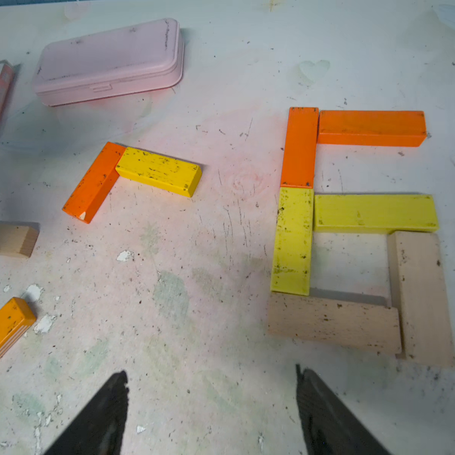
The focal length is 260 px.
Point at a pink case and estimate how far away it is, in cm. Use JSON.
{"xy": [124, 60], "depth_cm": 31.4}
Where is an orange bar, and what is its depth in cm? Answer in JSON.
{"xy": [390, 128], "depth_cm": 23.5}
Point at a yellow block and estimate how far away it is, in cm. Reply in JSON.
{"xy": [170, 174], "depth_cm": 26.1}
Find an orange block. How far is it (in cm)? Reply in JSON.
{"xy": [6, 327], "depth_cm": 23.3}
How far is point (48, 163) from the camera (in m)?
0.32
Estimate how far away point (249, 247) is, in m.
0.23
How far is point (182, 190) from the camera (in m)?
0.26
